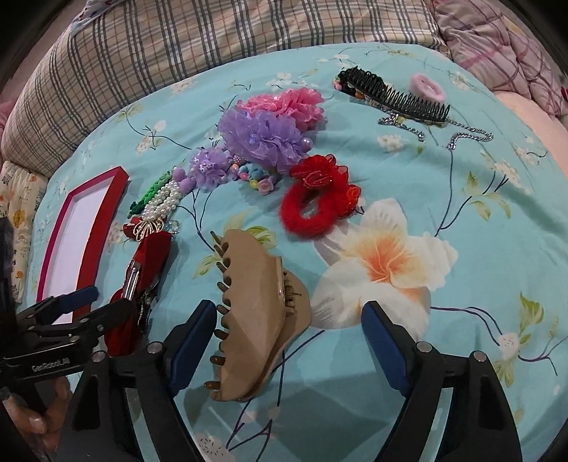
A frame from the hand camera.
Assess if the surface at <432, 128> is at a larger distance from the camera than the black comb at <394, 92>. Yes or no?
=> No
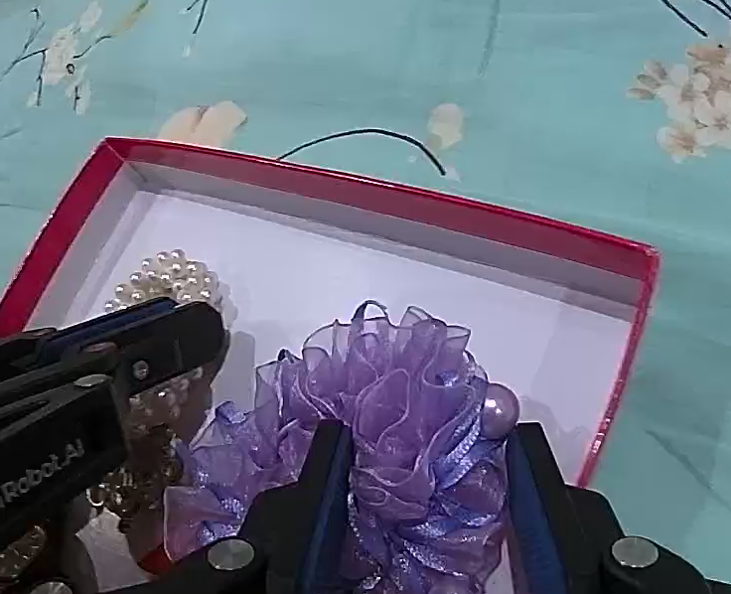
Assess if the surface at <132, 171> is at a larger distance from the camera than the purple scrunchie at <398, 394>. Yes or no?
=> Yes
